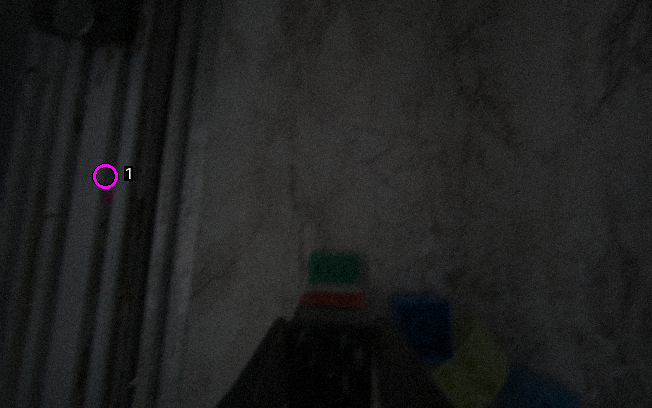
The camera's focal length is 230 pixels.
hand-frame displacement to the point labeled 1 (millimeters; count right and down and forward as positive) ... -167, -28, +96
